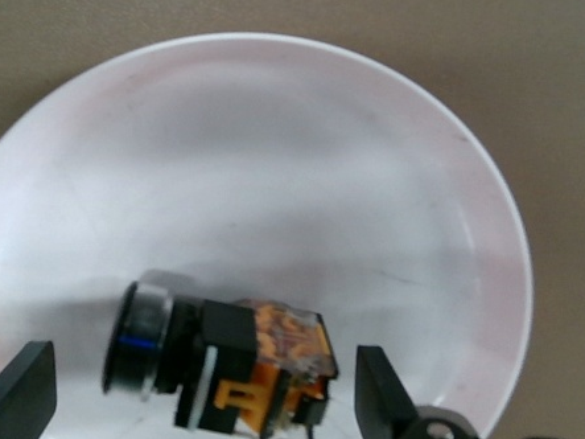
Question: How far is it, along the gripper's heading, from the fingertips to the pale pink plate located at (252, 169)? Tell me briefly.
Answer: 8 millimeters from the fingertips.

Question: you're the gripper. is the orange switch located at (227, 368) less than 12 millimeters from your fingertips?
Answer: No

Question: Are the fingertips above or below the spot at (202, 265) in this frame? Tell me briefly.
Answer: In the frame, the fingertips are below the spot at (202, 265).

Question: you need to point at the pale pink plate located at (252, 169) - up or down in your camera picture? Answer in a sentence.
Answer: The answer is up.

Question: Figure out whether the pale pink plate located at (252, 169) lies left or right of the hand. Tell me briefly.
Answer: Right, I think.

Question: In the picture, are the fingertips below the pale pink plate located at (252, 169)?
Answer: Yes.

